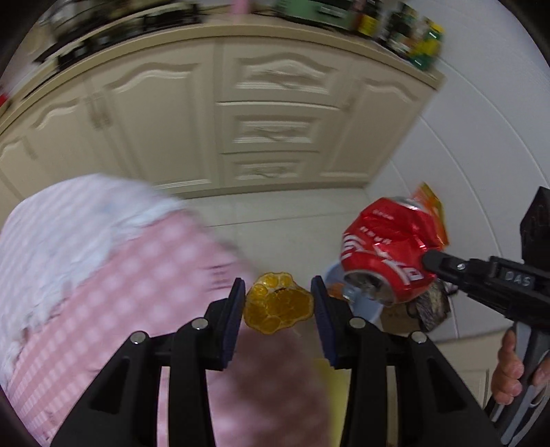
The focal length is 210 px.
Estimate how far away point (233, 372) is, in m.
0.127
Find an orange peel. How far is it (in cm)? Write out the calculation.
Pixel: (278, 304)
Edges: (261, 275), (288, 328)
Apparent size = √((288 − 261)² + (328 − 275)²) = 59 px
Real size ≈ 3.4 cm
Distance = focal length × real size / apparent size = 210 × 3.4 / 59 = 12.1 cm
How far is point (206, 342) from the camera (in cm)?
7.2
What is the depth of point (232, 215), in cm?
98.1
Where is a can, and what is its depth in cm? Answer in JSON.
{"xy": [388, 254], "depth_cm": 14.5}
